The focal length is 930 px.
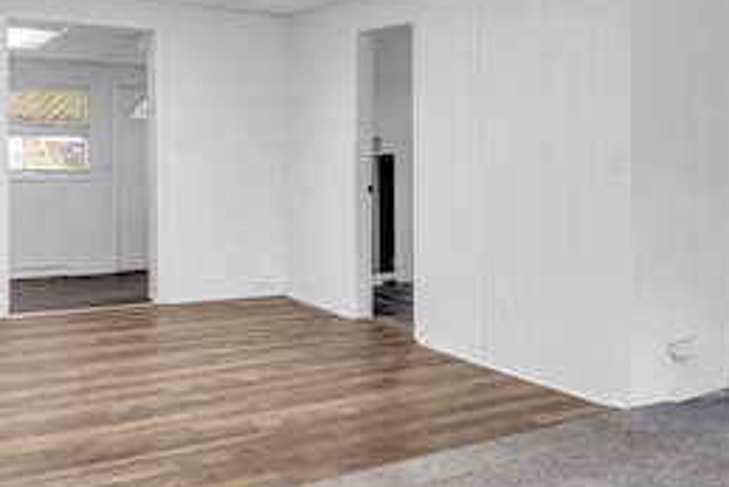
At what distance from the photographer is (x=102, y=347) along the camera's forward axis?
20.6 ft

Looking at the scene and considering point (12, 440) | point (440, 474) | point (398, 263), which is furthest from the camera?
point (398, 263)

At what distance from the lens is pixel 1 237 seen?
23.7 feet

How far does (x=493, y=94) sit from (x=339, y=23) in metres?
2.20

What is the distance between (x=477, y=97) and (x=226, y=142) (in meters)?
3.02

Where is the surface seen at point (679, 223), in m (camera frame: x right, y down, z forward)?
(1.61, -0.10, 4.56)

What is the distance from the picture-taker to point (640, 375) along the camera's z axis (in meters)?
4.49

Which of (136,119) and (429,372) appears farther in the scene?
(136,119)

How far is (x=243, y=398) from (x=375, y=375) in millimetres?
785

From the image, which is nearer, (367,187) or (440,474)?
(440,474)

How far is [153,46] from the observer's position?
25.2 feet

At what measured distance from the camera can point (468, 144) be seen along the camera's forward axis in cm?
568

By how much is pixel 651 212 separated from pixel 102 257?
751 cm

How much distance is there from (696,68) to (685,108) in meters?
0.22

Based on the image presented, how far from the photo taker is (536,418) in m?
4.40

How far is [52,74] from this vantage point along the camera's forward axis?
1028cm

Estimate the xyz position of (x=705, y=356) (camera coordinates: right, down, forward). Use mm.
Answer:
(1782, 592, 4681)

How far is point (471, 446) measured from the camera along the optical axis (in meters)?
4.01

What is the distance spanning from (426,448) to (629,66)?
2047 millimetres

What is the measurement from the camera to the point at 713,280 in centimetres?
469

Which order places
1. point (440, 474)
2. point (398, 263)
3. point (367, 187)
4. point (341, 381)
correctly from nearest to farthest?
point (440, 474)
point (341, 381)
point (367, 187)
point (398, 263)

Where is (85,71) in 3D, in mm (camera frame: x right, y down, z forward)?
(-2894, -1853, 10391)

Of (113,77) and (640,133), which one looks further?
(113,77)
